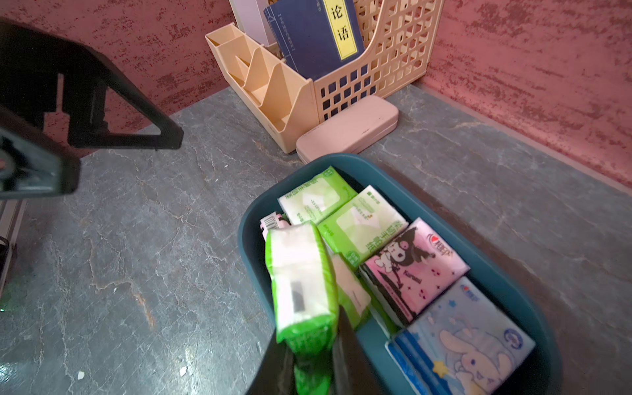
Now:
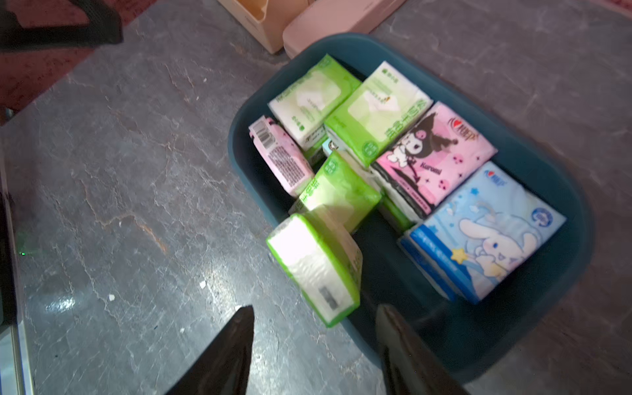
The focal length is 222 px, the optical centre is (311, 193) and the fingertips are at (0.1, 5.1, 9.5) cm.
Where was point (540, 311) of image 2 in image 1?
out of view
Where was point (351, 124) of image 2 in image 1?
[337, 233]
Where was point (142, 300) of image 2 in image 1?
[113, 382]
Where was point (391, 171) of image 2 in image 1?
[377, 275]
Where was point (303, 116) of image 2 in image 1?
[306, 213]
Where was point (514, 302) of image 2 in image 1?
out of view
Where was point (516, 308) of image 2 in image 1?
out of view
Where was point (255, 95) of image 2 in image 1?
[268, 191]
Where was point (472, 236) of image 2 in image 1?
[451, 349]
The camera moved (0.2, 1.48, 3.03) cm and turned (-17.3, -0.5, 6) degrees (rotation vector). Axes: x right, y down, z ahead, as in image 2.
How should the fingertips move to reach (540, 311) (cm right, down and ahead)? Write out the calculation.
Same point in image 1: out of view, so can't triangulate
Estimated depth ≈ 11.9 cm
Right of the camera ≈ 12.3 cm
Down from the camera ≈ 6.0 cm
Offset = (right, down, depth) - fingertips = (12.3, 6.0, 11.9) - (0.1, 5.1, 9.5) = (12.2, 0.9, 2.4) cm
If I closed now, would that point be between the fingertips? no
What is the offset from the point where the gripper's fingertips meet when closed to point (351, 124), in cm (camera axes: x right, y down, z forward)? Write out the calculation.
Same point in image 1: (337, 233)
Lens distortion: small, but non-square pixels can throw off triangulation
Estimated depth ≈ 18.1 cm
Right of the camera ≈ 3.2 cm
Down from the camera ≈ -5.2 cm
Offset = (right, down, depth) - fingertips = (3.2, -5.2, 18.1) - (0.1, 5.1, 9.5) = (3.1, -10.3, 8.6) cm
If I closed now, would that point be between the fingertips? no
